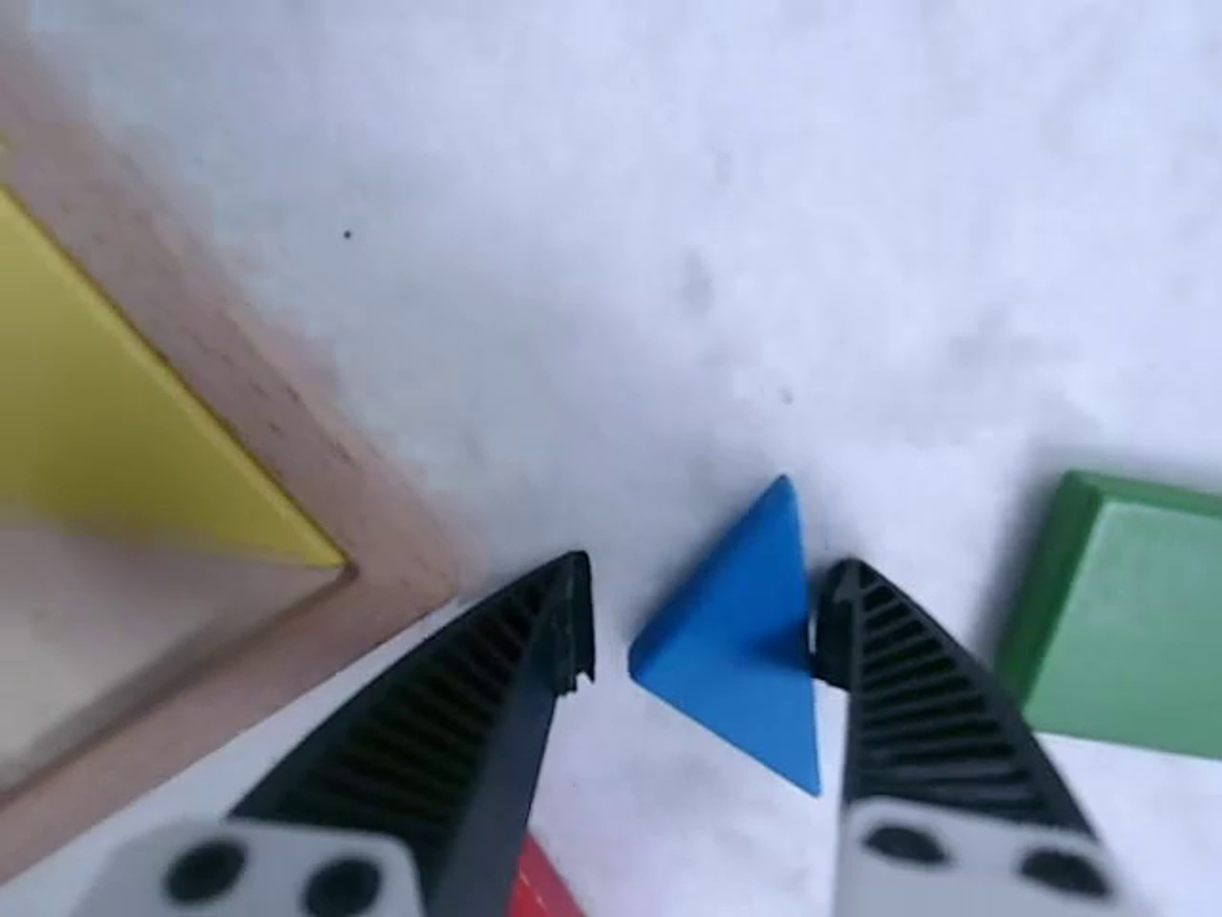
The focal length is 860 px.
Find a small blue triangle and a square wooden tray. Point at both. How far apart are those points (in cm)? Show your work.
Small blue triangle: at (745, 640), depth ≈ 10.9 cm
Square wooden tray: at (251, 409), depth ≈ 9.2 cm
Offset in the image plane ≈ 6.2 cm
Depth offset = 10.9 - 9.2 = 1.7 cm
Straight-line distance = √(offset in the image plane² + depth offset²) = √(6.2² + 1.7²) = 6.4 cm
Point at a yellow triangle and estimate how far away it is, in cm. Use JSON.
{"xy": [115, 423], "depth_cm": 9.3}
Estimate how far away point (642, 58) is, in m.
0.086
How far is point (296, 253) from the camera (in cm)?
9.4
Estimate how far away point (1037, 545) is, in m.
0.107
